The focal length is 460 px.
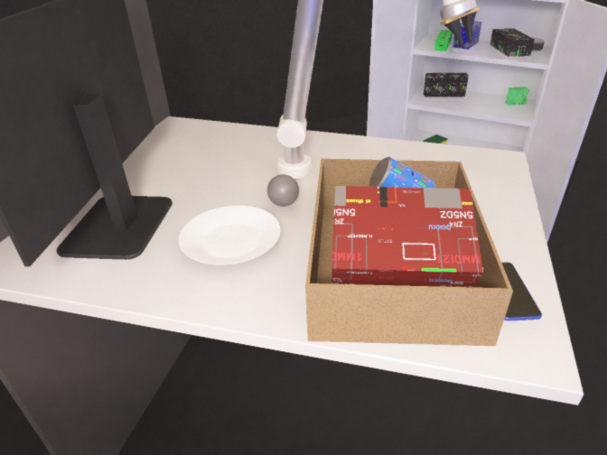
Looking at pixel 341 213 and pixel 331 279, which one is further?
pixel 331 279

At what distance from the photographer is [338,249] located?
69.9 cm

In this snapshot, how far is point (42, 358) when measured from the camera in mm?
1144

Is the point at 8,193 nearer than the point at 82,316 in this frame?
Yes

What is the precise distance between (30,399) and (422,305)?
0.964 meters

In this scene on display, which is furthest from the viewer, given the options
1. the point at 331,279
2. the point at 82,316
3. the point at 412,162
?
the point at 82,316

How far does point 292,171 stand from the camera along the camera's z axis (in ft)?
3.779

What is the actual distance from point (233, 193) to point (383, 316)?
0.555 metres

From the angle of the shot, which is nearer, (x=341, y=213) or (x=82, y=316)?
(x=341, y=213)

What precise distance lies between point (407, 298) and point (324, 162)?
41.9 cm

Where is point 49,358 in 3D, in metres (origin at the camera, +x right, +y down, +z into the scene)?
(-0.608, 0.316, 1.167)

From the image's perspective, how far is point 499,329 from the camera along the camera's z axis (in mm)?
693

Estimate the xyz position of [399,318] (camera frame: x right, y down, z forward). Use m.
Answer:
(0.147, 0.138, 0.697)

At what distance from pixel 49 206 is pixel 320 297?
18.46 inches

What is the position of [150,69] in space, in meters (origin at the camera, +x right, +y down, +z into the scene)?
(-0.444, -0.460, 1.395)

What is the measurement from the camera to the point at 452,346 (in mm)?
721

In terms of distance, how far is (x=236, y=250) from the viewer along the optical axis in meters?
0.936

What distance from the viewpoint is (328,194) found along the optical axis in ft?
3.418

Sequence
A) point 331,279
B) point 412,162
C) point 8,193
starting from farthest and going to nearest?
point 412,162, point 331,279, point 8,193

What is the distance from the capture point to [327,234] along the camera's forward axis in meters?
0.970

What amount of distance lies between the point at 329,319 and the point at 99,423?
1019 mm

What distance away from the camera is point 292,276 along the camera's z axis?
34.31 inches

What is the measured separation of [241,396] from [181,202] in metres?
0.854
